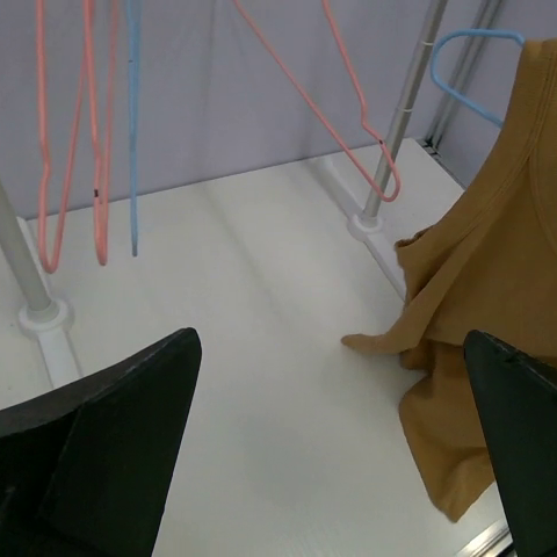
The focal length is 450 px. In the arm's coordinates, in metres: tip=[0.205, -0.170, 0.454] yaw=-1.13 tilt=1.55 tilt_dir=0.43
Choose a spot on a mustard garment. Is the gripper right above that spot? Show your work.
Mustard garment: at (537, 261)
Where the gripper would land: (254, 553)
Gap right in the picture ≈ 0.168 m
Gap up in the picture ≈ 0.143 m
Picture right, in the arm's axes = (cos(yaw), sin(yaw)) = (cos(-1.13), sin(-1.13)) = (0.427, -0.904)
Picture up, in the arm's axes = (-sin(yaw), cos(yaw)) = (0.904, 0.427)
Move = gap right × picture right + gap up × picture up = 0.168 × (0.427, -0.904) + 0.143 × (0.904, 0.427) = (0.201, -0.091) m
New position = tip + move = (0.205, -0.170) + (0.201, -0.091) = (0.406, -0.261) m
Length of the move = √(0.201² + (-0.091)²) = 0.221 m
Lined up (within 0.02 m)? 0.221 ≥ 0.02, so no
